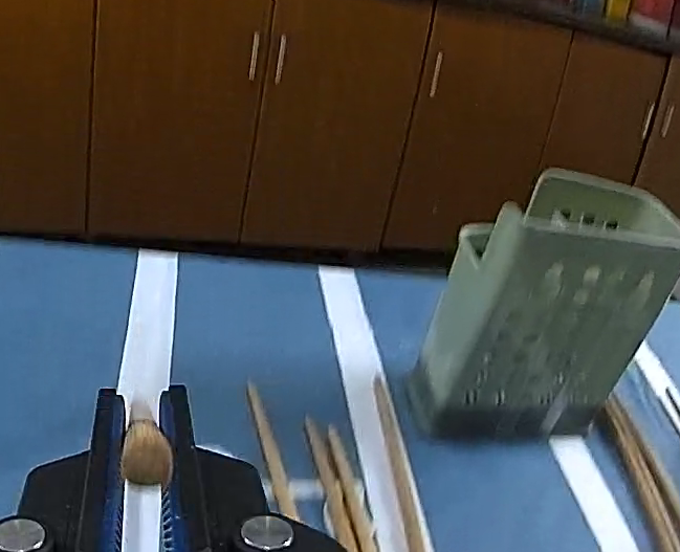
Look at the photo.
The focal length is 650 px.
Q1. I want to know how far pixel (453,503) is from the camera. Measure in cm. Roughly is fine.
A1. roughly 33cm

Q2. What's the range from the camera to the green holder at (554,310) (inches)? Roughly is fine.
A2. roughly 13in

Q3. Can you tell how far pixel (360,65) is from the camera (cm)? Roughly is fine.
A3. roughly 143cm

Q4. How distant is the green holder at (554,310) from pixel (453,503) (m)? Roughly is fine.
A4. roughly 0.11m

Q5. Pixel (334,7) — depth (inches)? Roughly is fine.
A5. roughly 53in

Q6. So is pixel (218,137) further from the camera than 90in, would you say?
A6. no

